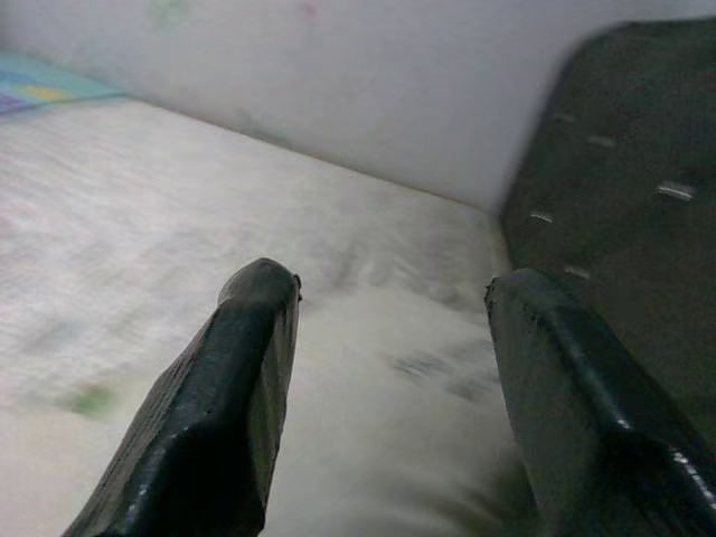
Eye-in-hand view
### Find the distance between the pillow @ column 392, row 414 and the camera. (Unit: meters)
0.410 m

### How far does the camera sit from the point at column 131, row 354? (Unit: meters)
0.451 m

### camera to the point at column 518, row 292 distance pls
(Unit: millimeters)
87 mm

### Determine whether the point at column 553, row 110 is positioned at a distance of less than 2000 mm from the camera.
yes

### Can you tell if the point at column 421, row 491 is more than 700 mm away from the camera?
no

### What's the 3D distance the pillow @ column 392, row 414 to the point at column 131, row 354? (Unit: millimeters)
262 mm

